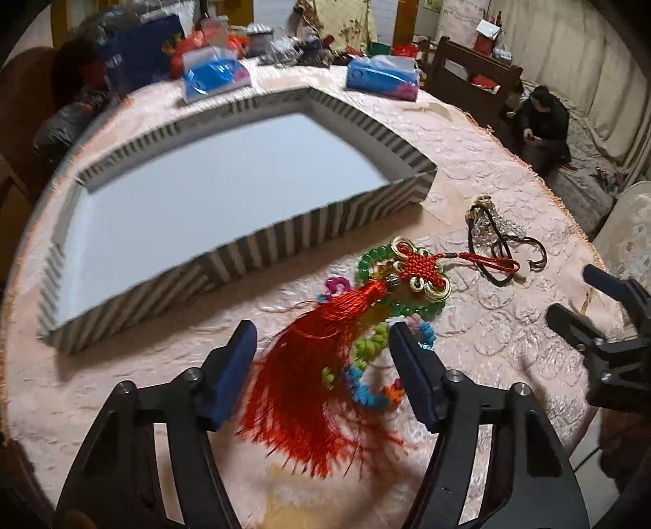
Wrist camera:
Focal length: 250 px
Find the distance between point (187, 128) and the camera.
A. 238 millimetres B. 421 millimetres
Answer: A.
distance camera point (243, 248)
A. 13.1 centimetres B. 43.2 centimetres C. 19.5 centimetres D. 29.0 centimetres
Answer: A.
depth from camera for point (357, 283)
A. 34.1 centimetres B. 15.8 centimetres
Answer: B.
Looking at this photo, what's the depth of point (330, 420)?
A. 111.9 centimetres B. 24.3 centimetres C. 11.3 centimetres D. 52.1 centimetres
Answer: C.
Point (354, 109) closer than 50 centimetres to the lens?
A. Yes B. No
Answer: A.
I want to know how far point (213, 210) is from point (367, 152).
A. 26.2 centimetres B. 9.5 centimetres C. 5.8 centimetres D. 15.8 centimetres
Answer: D.
